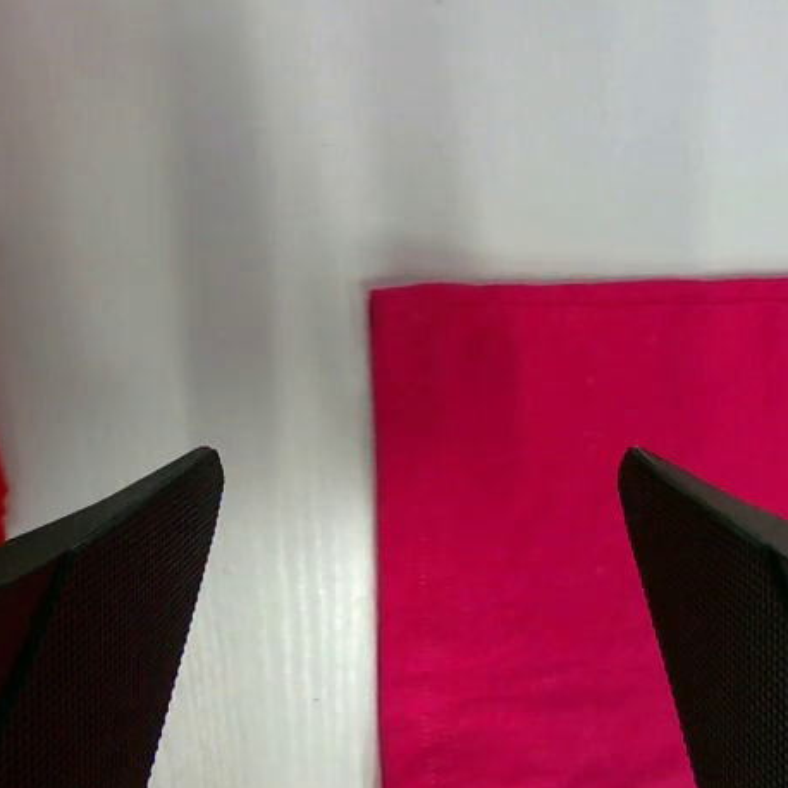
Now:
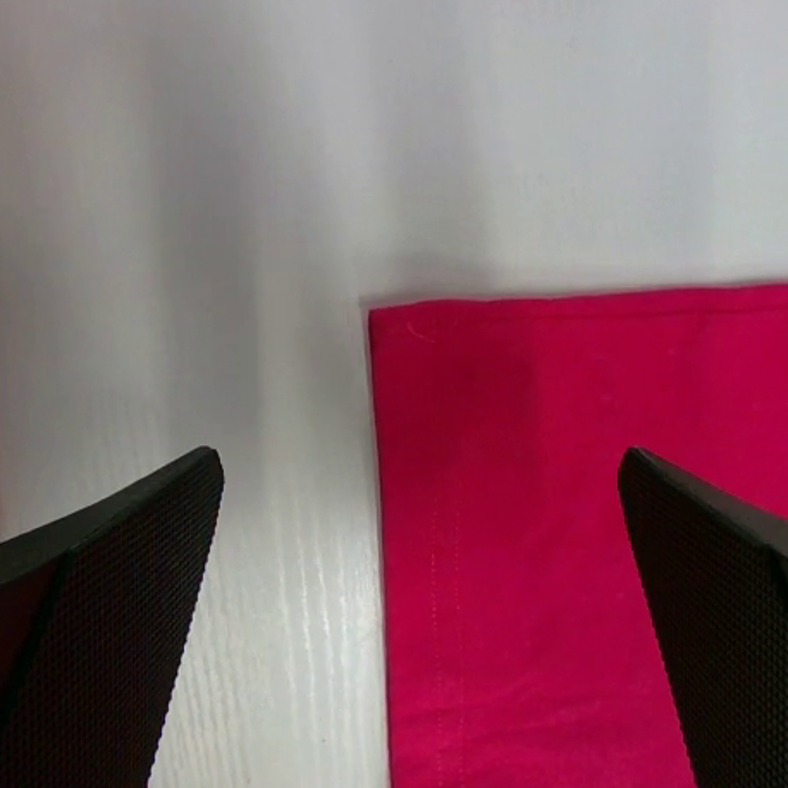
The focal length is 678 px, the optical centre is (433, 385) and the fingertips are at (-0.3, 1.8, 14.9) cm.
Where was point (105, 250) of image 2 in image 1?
[119, 236]
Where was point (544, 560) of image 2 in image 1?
[529, 534]
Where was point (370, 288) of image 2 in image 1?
[369, 270]
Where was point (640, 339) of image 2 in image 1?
[624, 327]
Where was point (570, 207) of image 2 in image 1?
[559, 200]
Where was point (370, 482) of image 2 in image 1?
[366, 456]
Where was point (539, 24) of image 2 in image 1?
[531, 27]
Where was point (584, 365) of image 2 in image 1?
[570, 350]
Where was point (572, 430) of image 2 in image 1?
[558, 412]
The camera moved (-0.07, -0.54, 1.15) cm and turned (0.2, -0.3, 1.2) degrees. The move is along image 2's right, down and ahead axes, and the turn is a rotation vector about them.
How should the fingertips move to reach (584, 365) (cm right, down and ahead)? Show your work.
Same point in image 1: (570, 350)
Lens distortion: small
Corrected for the turn = (570, 350) rotated by (-0.2, 0.3, -1.2) degrees = (573, 349)
Disparity in y = 349 - 365 = -16 px
Pixels from centre = 349 - 385 = -36 px
Depth = (focal length * move down - pixels from centre * move ahead) / disparity = (678 * (-0.54) - (-36) * 1.15) / (-16) = (-366.12 - (-41.4)) / (-16) = -324.72 / (-16) = 20.3 cm
Right of the camera = (x - centre x) * depth / focal length = (584 - 433) * 20.3 / 678 = 4.5 cm
Down from the camera = (y - centre y) * depth / focal length = (365 - 385) * 20.3 / 678 = -0.6 cm
Offset = (right, down, depth) - fingertips = (4.5, -0.6, 20.3) - (-0.3, 1.8, 14.9) = (4.8, -2.4, 5.4) cm
If I closed now, would that point be between the fingertips? no
